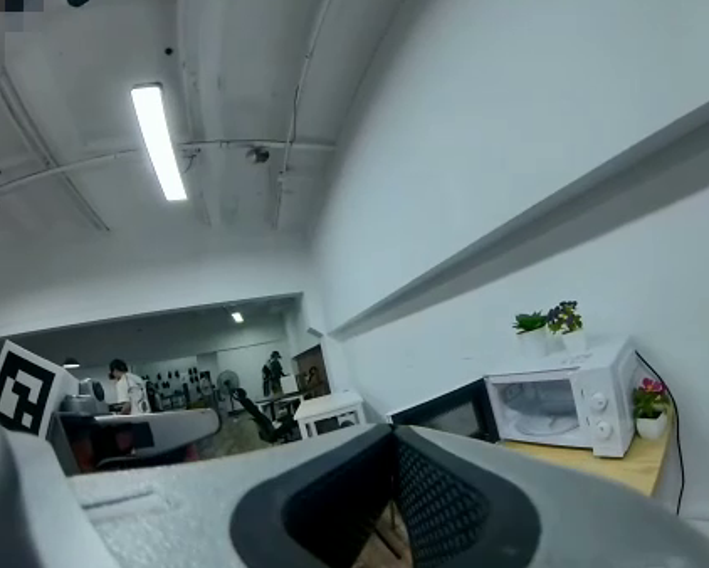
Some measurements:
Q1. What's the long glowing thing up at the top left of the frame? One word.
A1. Light

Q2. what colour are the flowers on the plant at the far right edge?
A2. pinkish red

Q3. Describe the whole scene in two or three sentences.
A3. A wide-angle view of a white-walled indoor workspace, with grey and black gripper hardware filling the bottom of the frame. On the right, a microwave with its door open sits on a wooden surface with small potted plants on and beside it. In the background on the left there's a person in a light top, plus tables and assorted equipment.

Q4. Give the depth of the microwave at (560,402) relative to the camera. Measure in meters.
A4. Approximately 0.68 meters.

